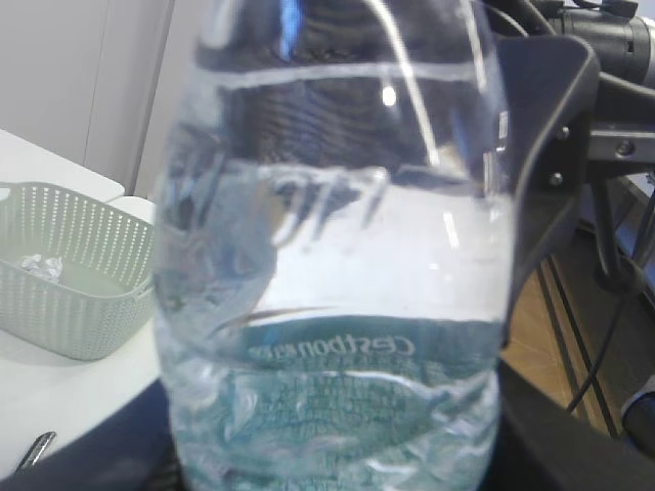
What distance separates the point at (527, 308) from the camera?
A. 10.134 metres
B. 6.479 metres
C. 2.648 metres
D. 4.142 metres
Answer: C. 2.648 metres
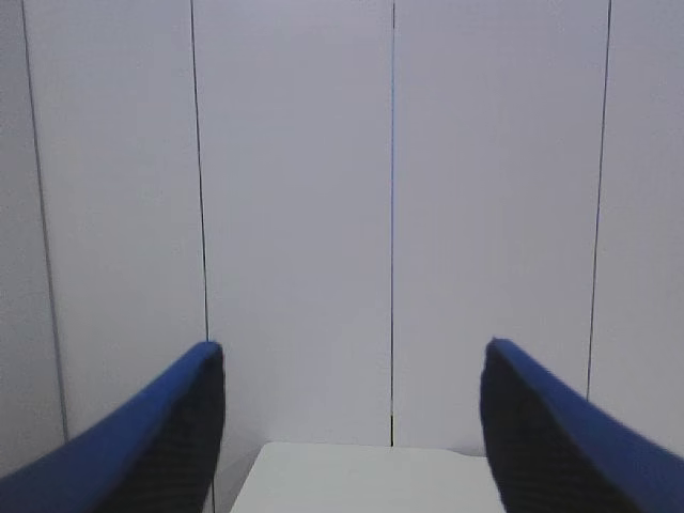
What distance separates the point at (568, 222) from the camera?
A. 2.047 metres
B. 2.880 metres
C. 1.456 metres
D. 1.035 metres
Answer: D. 1.035 metres
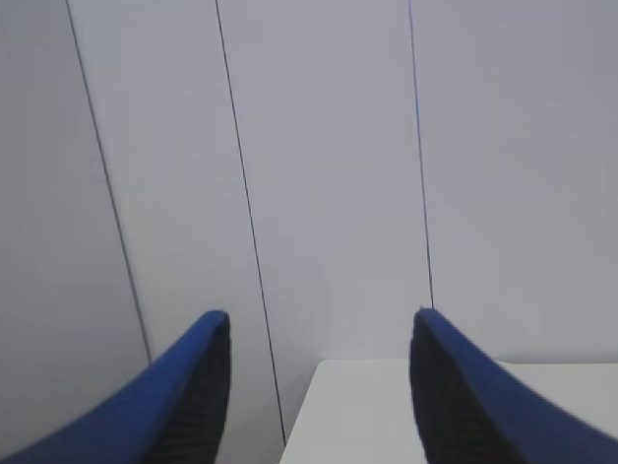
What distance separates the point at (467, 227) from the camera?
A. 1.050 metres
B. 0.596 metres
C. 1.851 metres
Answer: A. 1.050 metres
